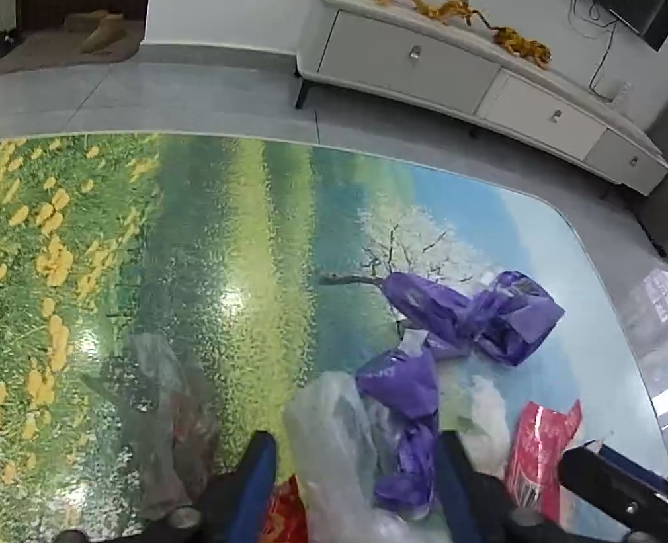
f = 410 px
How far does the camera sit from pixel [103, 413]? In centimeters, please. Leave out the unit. 14.2
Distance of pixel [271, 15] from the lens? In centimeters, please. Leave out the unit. 128.5
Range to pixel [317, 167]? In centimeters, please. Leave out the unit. 28.2
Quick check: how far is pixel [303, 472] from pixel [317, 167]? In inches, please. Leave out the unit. 8.5
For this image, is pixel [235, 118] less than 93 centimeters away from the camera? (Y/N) N.
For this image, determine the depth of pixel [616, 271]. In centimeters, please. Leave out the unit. 131.0
